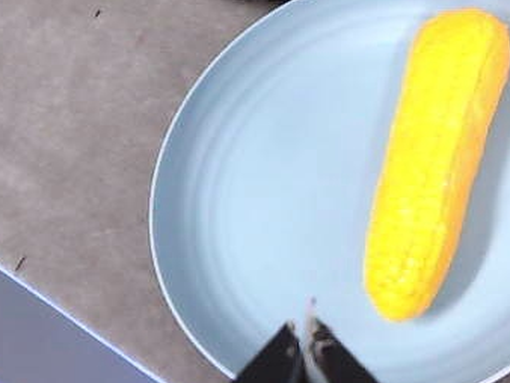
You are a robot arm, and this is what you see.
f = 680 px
The real-world width of the corn is close to 3.6 cm.
In real life, the corn is about 12.9 cm long.
Measured from the camera, the farther of the corn and the light-blue plate is the light-blue plate.
